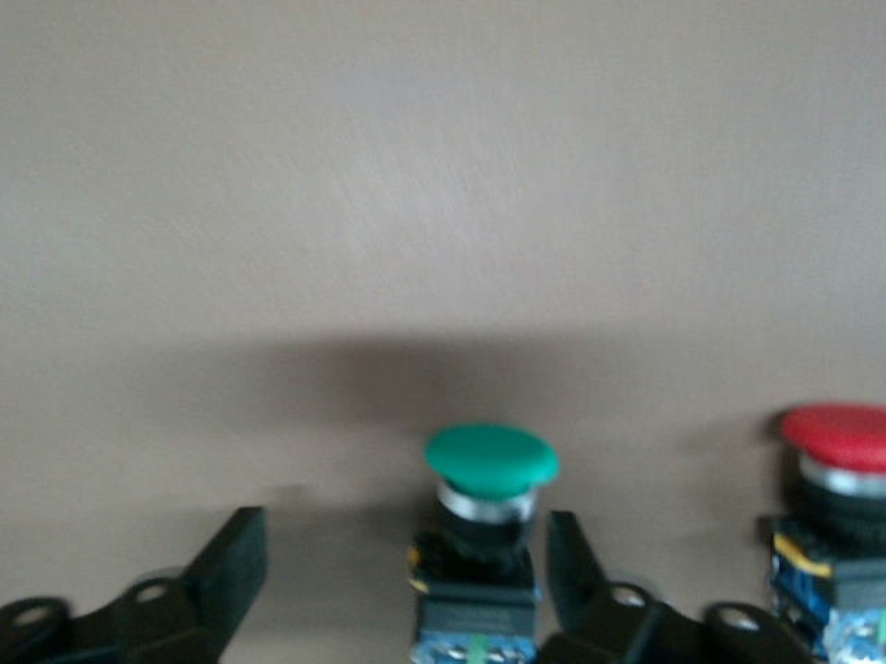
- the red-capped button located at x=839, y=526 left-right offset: 5.0 inches right
